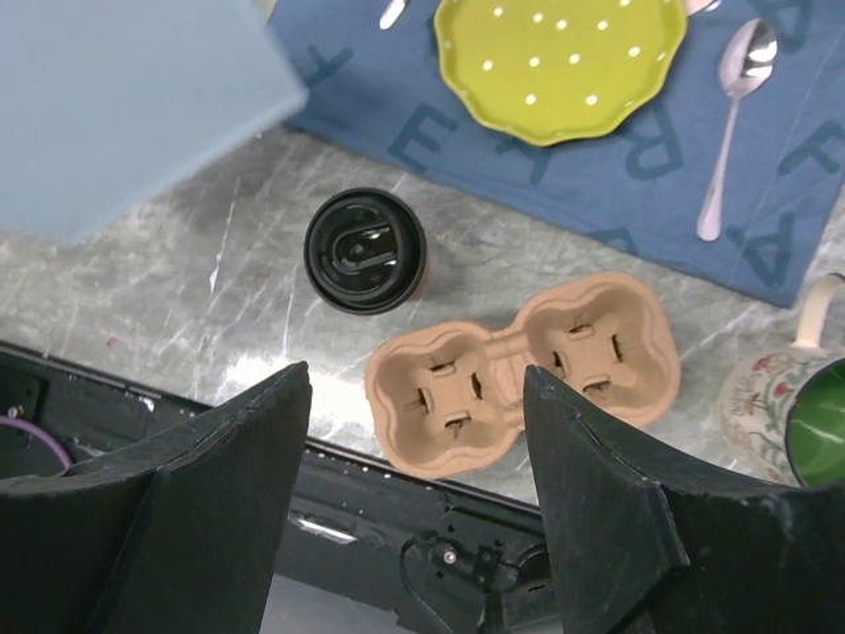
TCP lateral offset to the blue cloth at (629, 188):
6.4 inches right.
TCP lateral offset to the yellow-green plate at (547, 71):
3.8 inches right.
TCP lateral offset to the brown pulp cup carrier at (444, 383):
0.5 inches right.
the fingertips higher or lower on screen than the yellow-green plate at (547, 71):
Lower.
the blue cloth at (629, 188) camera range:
16.5 inches.
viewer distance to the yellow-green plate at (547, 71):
16.9 inches.
